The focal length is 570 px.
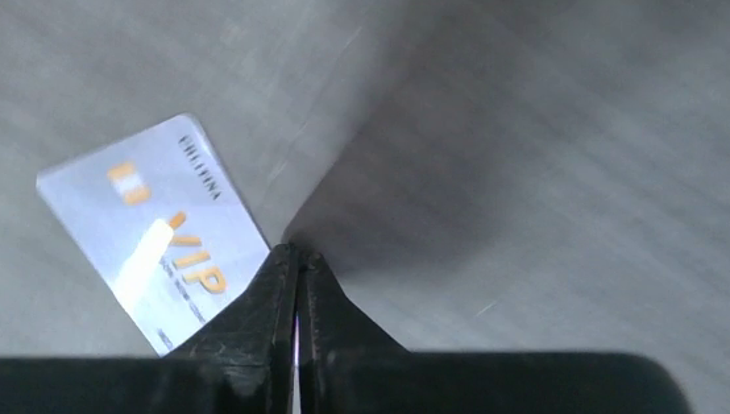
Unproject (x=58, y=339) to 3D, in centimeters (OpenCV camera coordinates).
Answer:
(-10.2, 4.4, 18.1)

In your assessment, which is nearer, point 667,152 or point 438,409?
point 438,409

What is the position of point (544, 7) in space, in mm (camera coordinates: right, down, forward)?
(34, -38, 111)

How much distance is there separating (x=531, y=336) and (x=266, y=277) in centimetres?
7.4

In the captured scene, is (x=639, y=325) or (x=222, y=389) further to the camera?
(x=639, y=325)

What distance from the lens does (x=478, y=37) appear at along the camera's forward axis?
11.5 cm

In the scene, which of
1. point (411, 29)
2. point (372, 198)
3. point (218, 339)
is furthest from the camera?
point (372, 198)

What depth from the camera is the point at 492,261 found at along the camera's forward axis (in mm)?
142

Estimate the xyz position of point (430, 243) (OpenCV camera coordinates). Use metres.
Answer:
(0.016, 0.009, 0.142)

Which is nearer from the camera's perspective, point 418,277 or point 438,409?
point 438,409

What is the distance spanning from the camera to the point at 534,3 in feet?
0.36

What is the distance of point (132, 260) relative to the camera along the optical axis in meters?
0.16

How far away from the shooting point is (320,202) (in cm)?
14.0

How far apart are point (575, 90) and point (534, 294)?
5.3 cm

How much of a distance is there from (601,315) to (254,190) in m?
0.09

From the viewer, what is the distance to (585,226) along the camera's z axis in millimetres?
134

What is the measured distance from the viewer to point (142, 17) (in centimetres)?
12.1

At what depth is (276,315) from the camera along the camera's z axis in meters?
0.10

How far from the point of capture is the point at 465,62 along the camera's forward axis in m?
0.12

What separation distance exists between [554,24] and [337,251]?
0.07m

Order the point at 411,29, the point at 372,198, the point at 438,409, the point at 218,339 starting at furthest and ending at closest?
the point at 372,198 > the point at 411,29 > the point at 218,339 > the point at 438,409

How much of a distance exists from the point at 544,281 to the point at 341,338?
0.07 metres
